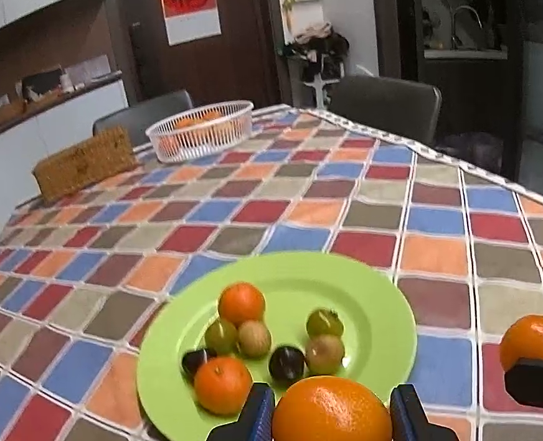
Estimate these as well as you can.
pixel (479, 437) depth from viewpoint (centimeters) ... 18.4
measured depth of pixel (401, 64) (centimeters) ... 184.9
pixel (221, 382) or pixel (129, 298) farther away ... pixel (129, 298)
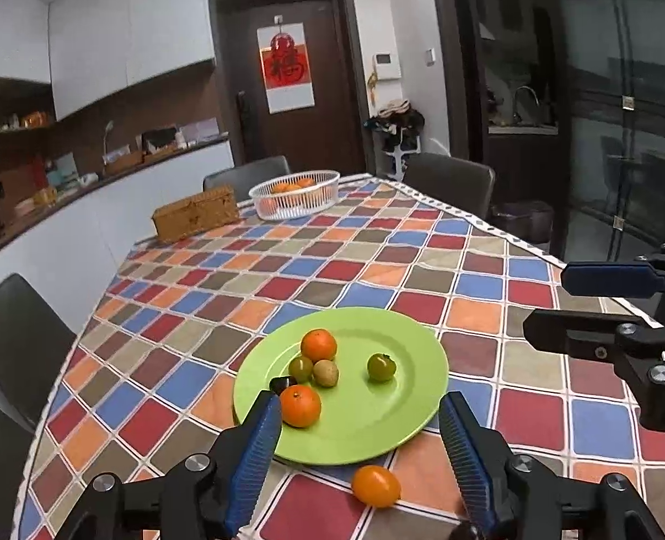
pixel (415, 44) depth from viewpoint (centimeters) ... 185.4
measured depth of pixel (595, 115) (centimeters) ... 95.8
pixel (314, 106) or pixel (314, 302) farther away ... pixel (314, 106)
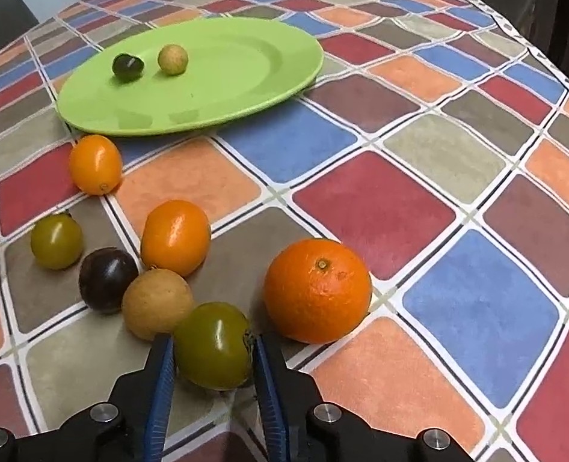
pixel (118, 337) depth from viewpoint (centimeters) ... 14.0
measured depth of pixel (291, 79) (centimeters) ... 24.2
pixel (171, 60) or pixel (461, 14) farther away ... pixel (461, 14)
